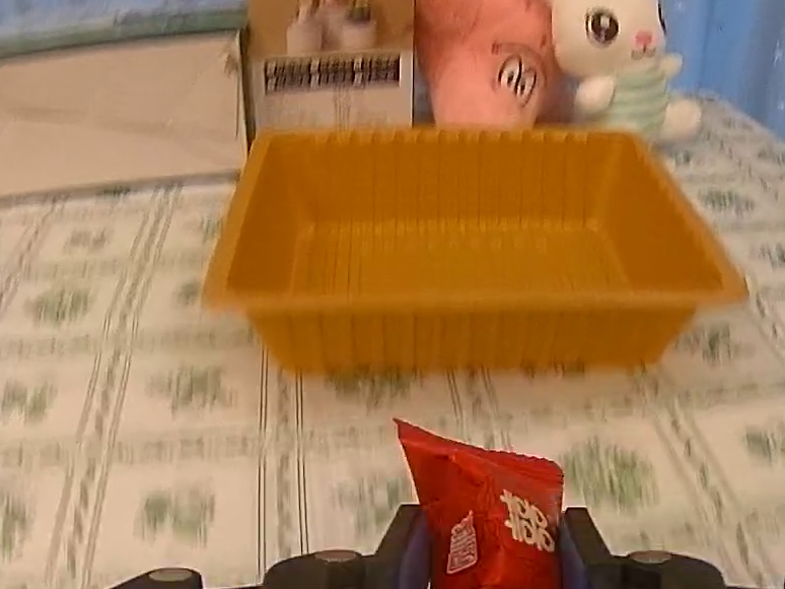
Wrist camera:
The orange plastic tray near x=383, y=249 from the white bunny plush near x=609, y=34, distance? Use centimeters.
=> Just about 27.0 centimeters.
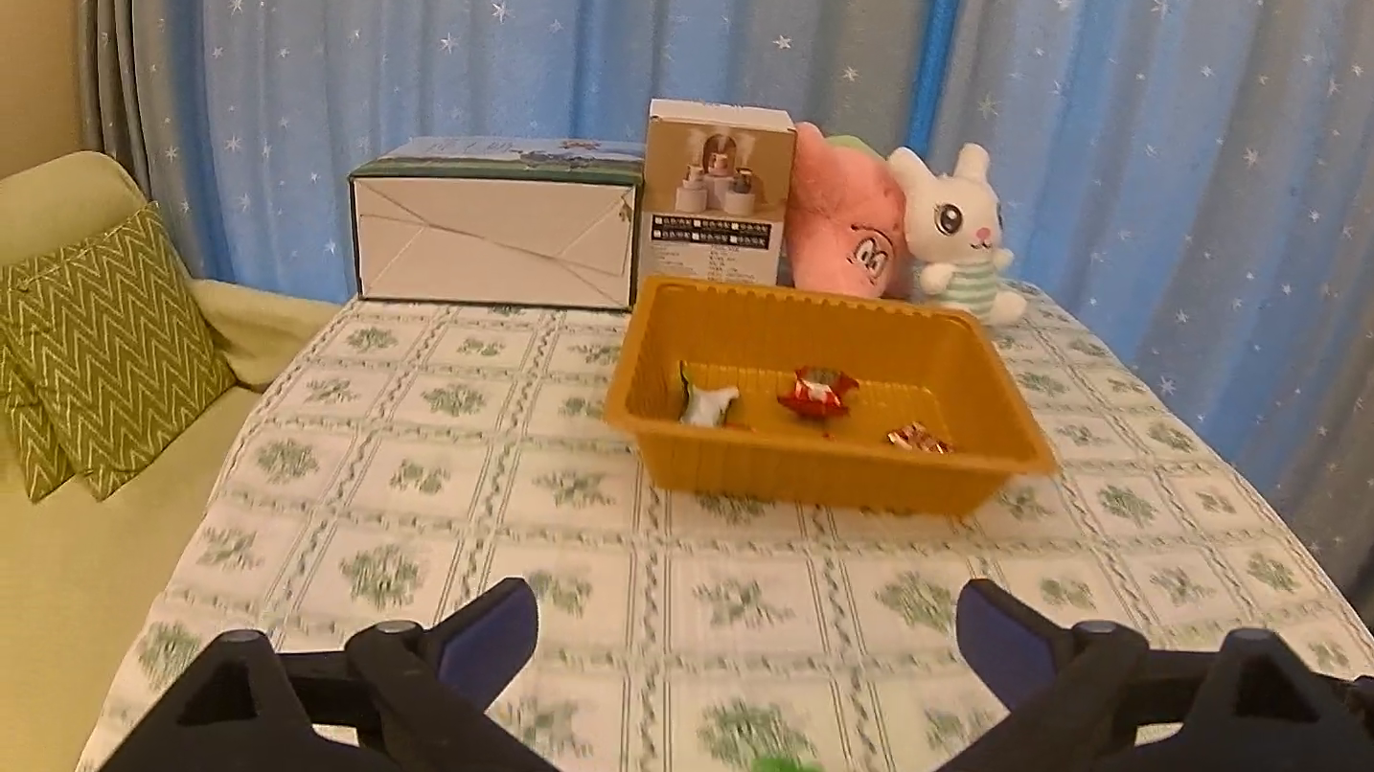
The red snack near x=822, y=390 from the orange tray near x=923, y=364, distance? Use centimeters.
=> Just about 12.0 centimeters.
